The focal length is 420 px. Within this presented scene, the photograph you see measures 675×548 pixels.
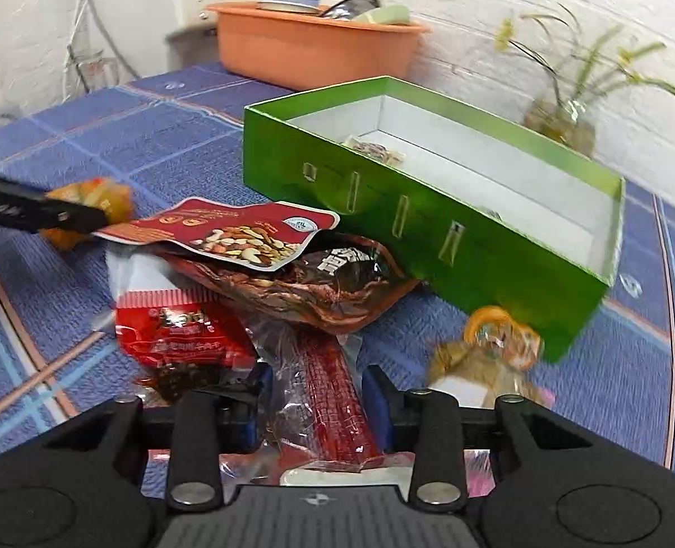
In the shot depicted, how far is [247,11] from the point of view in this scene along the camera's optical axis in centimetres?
49.0

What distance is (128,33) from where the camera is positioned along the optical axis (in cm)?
72.6

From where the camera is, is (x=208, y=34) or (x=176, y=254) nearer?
(x=176, y=254)

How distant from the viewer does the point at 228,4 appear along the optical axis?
58.4cm

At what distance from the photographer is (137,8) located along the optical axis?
26.46 inches

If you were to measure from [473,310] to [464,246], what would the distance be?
4.3 centimetres

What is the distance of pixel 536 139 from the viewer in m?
0.356

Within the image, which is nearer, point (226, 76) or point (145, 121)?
point (145, 121)

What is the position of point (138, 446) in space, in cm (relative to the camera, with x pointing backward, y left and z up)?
(-7.4, 4.1, -3.6)

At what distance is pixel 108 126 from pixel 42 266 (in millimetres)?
257

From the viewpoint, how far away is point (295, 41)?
0.492m

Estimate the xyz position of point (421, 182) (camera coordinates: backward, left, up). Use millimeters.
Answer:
(-231, -48, 52)

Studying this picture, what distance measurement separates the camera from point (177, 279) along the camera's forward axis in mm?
204

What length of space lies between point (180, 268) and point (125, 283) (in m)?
0.034

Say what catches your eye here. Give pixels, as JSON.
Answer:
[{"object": "red sausage stick", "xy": [334, 392]}]

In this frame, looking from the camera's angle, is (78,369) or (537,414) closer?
(537,414)

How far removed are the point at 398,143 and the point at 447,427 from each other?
407mm

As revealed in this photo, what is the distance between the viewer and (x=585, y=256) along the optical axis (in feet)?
1.081
